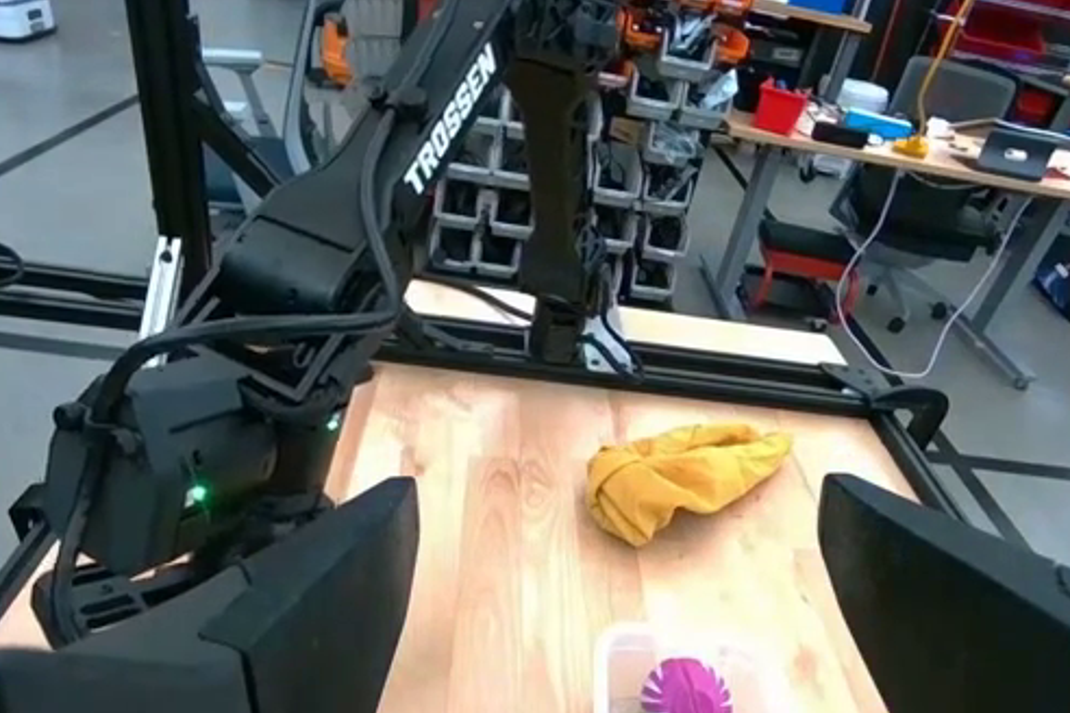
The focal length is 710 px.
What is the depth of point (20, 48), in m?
3.91
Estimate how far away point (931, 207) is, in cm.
265.6
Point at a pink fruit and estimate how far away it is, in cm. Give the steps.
Pixel: (688, 707)
Edges: (642, 706), (731, 706)
Apparent span = 731 − 642 = 89 px
Real span ≈ 5.3 cm
Depth = focal length × real span ÷ apparent span = 710 × 5.3 ÷ 89 = 42.3 cm
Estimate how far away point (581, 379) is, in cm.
74.1
